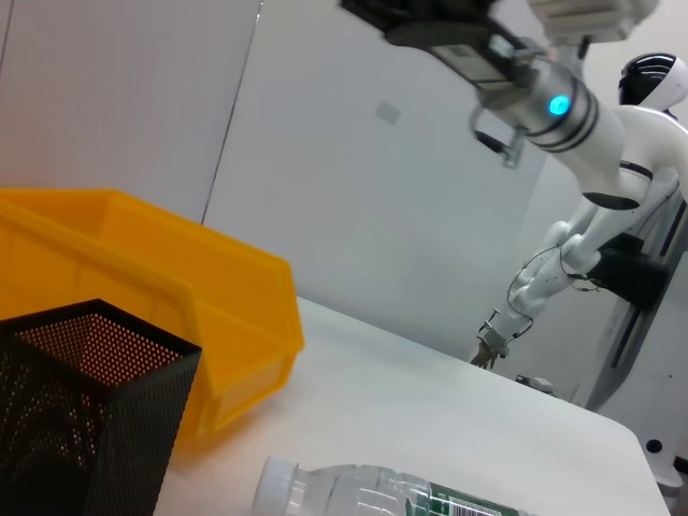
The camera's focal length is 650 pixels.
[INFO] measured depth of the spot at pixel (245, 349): 54 centimeters.
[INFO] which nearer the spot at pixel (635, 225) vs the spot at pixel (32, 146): The spot at pixel (32, 146).
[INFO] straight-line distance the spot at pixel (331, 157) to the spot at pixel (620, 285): 138 centimeters.
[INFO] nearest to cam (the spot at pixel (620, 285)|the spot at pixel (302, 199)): The spot at pixel (302, 199).
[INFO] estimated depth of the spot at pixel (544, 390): 224 centimeters.
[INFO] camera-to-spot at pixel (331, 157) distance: 86 centimeters.
